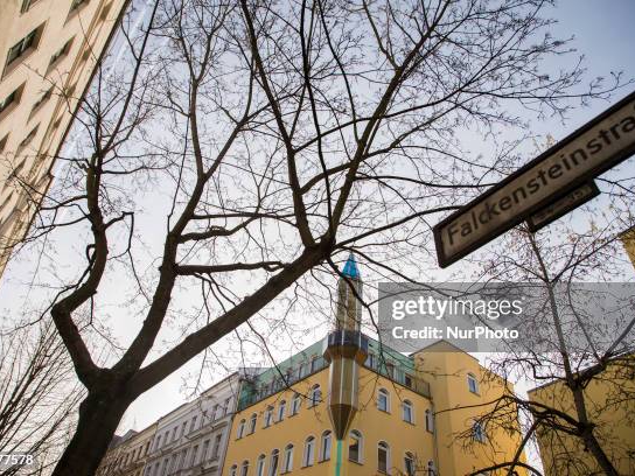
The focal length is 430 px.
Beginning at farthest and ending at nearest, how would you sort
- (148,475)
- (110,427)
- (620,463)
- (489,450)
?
1. (148,475)
2. (489,450)
3. (620,463)
4. (110,427)

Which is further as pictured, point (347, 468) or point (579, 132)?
point (347, 468)

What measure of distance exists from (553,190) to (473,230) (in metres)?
0.49

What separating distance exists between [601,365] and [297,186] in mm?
7770

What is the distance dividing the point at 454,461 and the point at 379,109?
959 inches

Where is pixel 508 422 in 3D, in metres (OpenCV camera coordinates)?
(4.03, 3.91, 9.10)

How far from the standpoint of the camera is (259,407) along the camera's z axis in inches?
1136

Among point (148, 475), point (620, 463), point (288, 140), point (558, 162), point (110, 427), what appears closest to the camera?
point (558, 162)

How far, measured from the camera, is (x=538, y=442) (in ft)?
35.4

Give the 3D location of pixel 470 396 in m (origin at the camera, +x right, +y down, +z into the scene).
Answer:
(9.99, 10.30, 28.02)

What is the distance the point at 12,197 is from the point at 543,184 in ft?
68.3

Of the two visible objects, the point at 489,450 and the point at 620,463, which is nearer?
the point at 620,463

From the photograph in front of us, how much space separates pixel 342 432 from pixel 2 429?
14.5 metres

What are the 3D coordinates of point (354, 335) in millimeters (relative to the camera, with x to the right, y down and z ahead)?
(2006, 5325, 23454)

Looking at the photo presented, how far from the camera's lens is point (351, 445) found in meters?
22.0

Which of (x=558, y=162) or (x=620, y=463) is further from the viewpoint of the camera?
(x=620, y=463)

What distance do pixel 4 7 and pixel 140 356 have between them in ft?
24.4

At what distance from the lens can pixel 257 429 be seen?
27.7 m

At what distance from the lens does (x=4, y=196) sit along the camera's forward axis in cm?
1531

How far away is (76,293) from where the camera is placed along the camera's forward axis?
14.5ft

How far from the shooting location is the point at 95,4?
12503 millimetres

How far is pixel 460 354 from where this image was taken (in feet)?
93.8

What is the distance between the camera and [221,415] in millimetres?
31800
